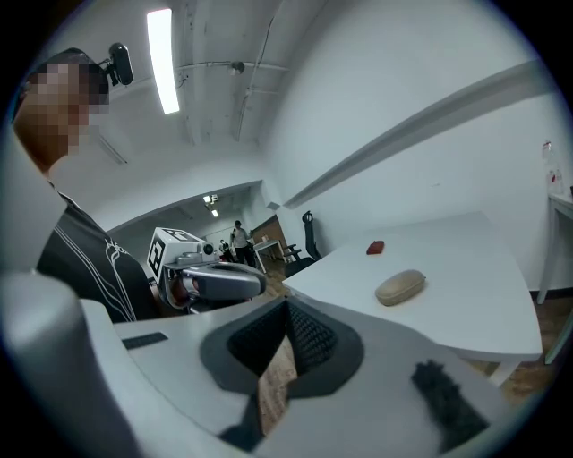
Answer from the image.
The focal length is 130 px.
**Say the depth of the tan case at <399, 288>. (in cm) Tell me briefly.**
Close to 30.3 cm.

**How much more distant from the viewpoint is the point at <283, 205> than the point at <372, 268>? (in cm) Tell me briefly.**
Around 169.1 cm, I think.

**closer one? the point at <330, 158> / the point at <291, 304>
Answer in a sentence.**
The point at <291, 304> is the nearer one.

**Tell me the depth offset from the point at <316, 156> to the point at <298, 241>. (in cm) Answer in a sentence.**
The gap is 100.2 cm.

